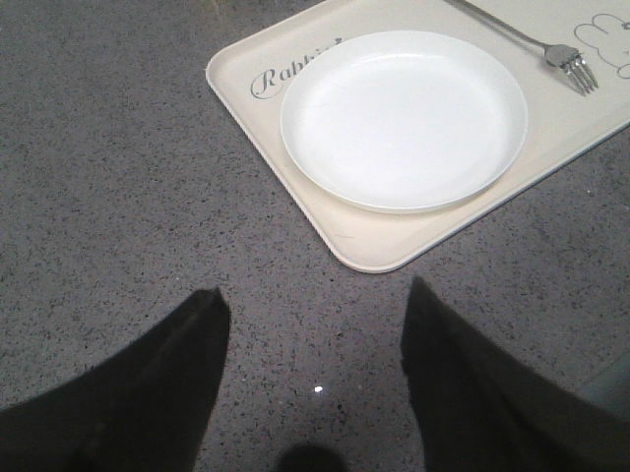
Q: Is distance camera to the white plate located at (404,118) smaller than 60 cm?
A: yep
Q: Which is the more faraway one, the point at (575,343) or the point at (169,198)? Tell me briefly.
A: The point at (169,198).
Q: depth from camera for the cream tray located at (374,247)
Tell me briefly.
A: About 32.7 cm from the camera.
Q: From the camera, how far is the point at (85,23)? Answer in a sentence.
A: The point at (85,23) sits about 51.1 cm away.
